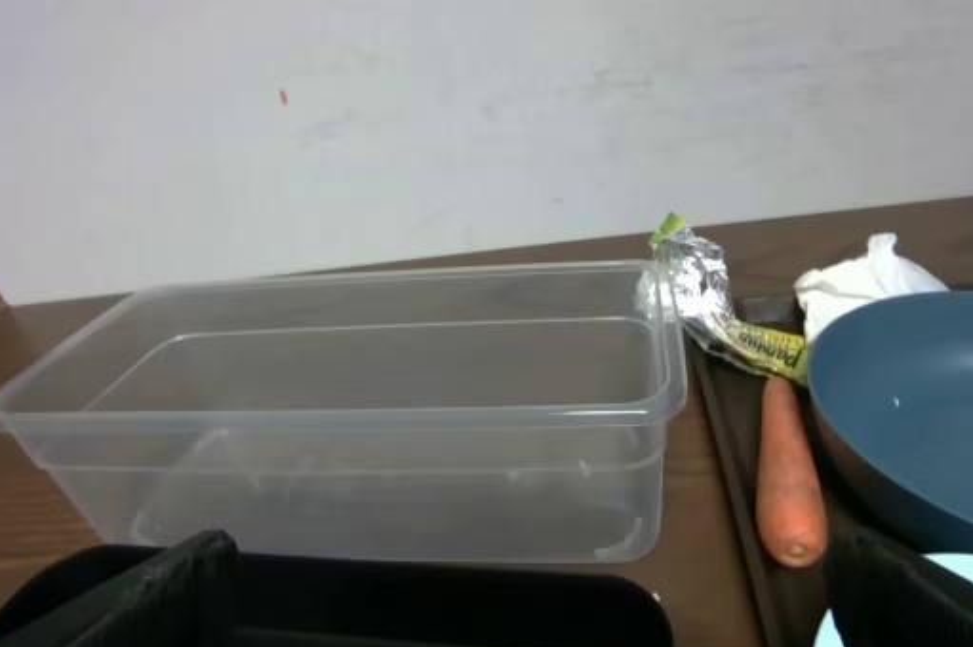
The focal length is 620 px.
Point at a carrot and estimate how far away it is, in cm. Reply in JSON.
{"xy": [793, 529], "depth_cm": 25.6}
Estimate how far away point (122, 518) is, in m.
0.303
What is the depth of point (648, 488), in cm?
25.8
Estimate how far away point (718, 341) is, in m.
0.388
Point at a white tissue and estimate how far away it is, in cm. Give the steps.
Position in the image: (878, 276)
Endpoints: (799, 303), (910, 262)
Apparent size = sqrt((910 - 799)^2 + (303 - 262)^2) = 118 px
Actual size ≈ 8.6 cm
Depth = focal length * actual size / apparent size = 620 * 8.6 / 118 = 45.2 cm
